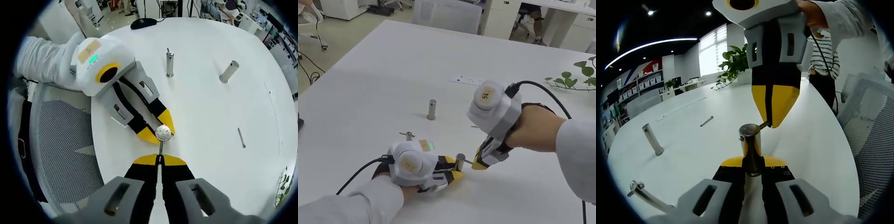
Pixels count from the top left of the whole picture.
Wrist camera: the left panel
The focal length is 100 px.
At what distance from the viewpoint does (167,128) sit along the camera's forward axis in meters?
0.117

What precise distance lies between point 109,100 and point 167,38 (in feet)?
0.895

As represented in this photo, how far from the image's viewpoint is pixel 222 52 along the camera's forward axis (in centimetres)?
21.9

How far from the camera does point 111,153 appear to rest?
17.5 centimetres

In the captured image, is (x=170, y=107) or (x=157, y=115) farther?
(x=170, y=107)

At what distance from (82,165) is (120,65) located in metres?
0.243

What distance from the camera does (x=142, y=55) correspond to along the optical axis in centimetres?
23.4

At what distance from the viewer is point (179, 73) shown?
208 mm

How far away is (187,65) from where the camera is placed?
0.212 meters

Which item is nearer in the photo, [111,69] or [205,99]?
[111,69]

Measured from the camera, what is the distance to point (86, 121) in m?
0.216

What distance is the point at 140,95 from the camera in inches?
5.77

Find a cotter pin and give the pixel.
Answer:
[160, 147]

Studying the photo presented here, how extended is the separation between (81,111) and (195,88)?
0.286 metres

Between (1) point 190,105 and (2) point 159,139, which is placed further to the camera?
(1) point 190,105

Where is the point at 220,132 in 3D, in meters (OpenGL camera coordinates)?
(0.130, -0.040, -0.164)

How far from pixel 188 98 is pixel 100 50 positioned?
171 millimetres

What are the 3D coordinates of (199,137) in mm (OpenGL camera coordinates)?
(82, -48, -167)
